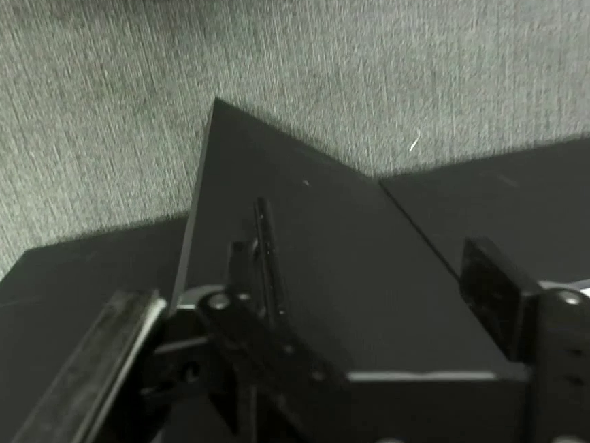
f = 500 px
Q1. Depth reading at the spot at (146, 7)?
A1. ~82.7 centimetres

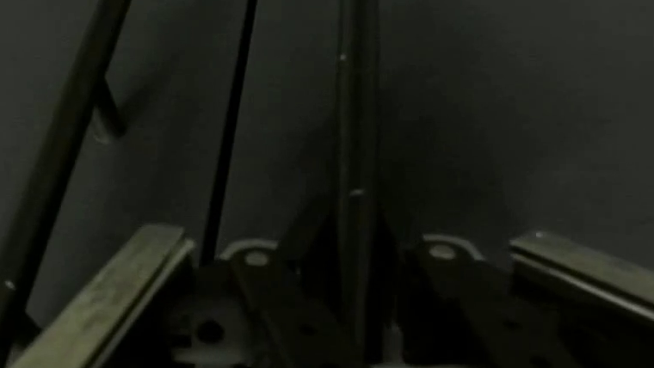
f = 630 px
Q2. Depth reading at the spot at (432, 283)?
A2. ~12.0 centimetres

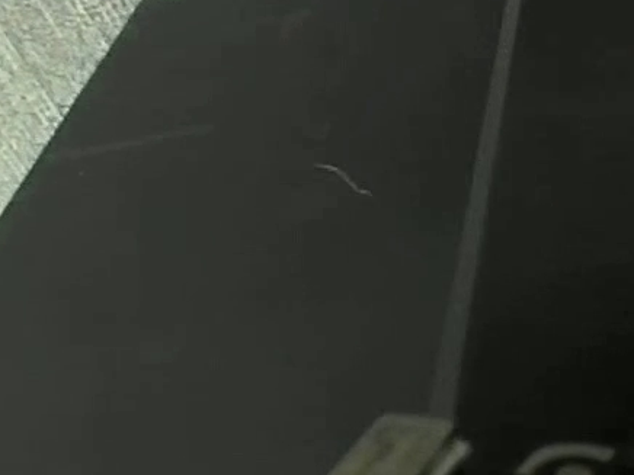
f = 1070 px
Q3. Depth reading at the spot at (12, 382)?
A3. ~53.4 centimetres

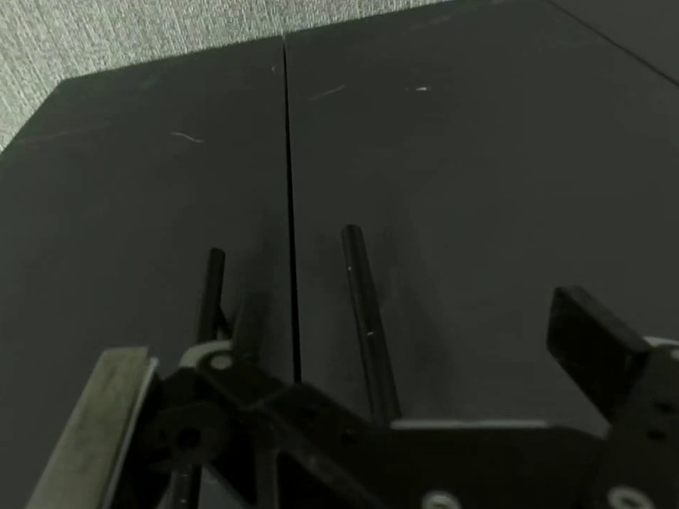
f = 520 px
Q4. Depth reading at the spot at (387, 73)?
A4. ~55.2 centimetres

